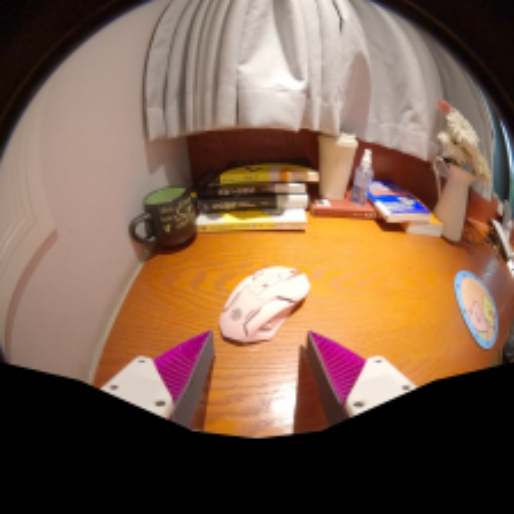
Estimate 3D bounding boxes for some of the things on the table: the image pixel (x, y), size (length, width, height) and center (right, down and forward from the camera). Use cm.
white computer mouse: [258, 306]; [11.8, 6.3, 4.1]; [1.0, 5.3, 23.0] cm

